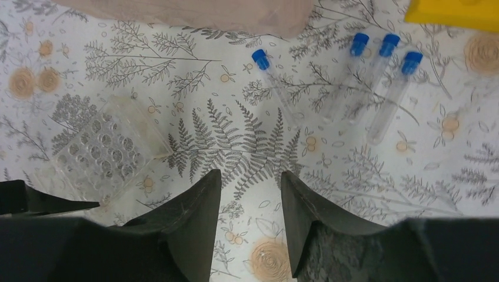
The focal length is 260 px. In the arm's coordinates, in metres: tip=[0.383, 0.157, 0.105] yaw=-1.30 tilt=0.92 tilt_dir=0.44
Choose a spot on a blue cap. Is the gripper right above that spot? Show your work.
Blue cap: at (259, 56)
Where the gripper would land: (274, 164)
Offset right in the picture ~ -0.011 m
Offset up in the picture ~ 0.103 m
Picture right, in the arm's axes = (cos(yaw), sin(yaw)) = (cos(-1.30), sin(-1.30)) = (0.267, -0.964)
Picture up, in the arm's axes = (-sin(yaw), cos(yaw)) = (0.964, 0.267)
Move = offset right * picture right + offset up * picture up = -0.011 * (0.267, -0.964) + 0.103 * (0.964, 0.267) = (0.096, 0.038) m
Target = tip + move = (0.383, 0.157) + (0.096, 0.038) = (0.479, 0.195) m
Length of the move = sqrt(0.096**2 + 0.038**2) = 0.103 m
Lined up (within 0.02 m)? 0.103 >= 0.02, so no
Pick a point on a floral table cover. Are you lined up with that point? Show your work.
Floral table cover: at (78, 58)
Where the gripper would land: (274, 164)
Offset right in the picture ~ -0.229 m
Offset up in the picture ~ 0.125 m
Picture right, in the arm's axes = (cos(yaw), sin(yaw)) = (cos(-1.30), sin(-1.30)) = (0.267, -0.964)
Picture up, in the arm's axes = (-sin(yaw), cos(yaw)) = (0.964, 0.267)
Move = offset right * picture right + offset up * picture up = -0.229 * (0.267, -0.964) + 0.125 * (0.964, 0.267) = (0.059, 0.254) m
Target = tip + move = (0.383, 0.157) + (0.059, 0.254) = (0.442, 0.411) m
Length of the move = sqrt(0.059**2 + 0.254**2) = 0.261 m
Lined up (within 0.02 m)? 0.261 >= 0.02, so no
